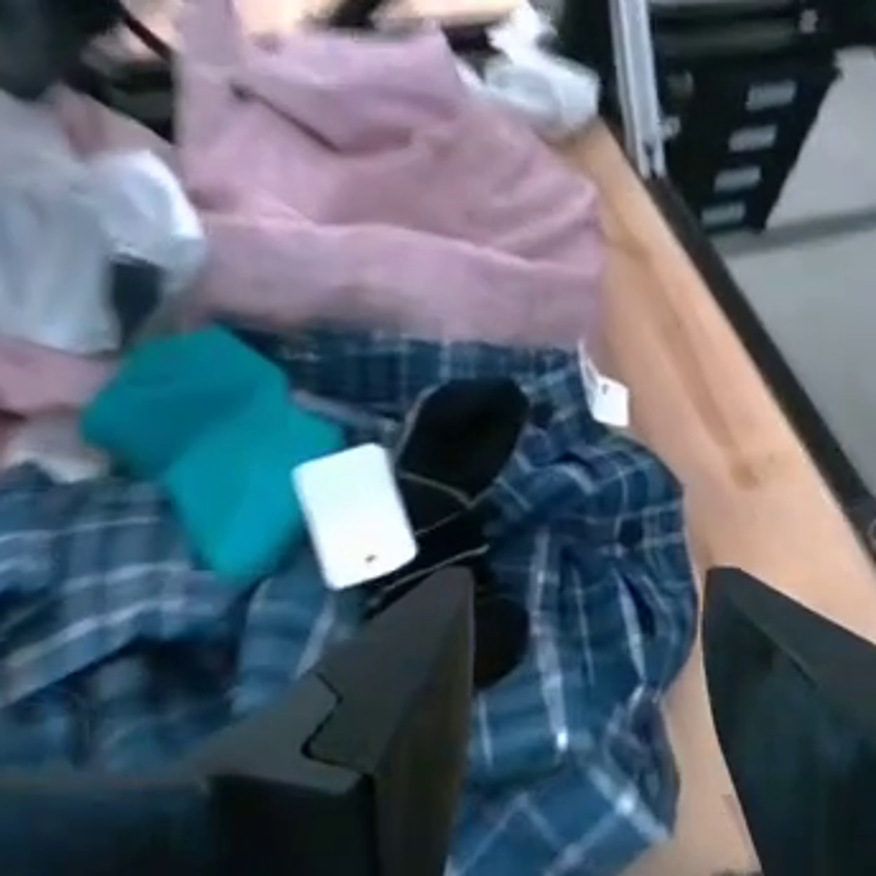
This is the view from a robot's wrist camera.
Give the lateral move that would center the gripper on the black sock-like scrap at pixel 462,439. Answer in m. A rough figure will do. left: 0.04 meters
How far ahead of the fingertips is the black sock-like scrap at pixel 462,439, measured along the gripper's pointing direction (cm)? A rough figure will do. 23 centimeters
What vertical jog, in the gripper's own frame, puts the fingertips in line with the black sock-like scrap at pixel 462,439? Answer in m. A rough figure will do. down: 0.05 meters
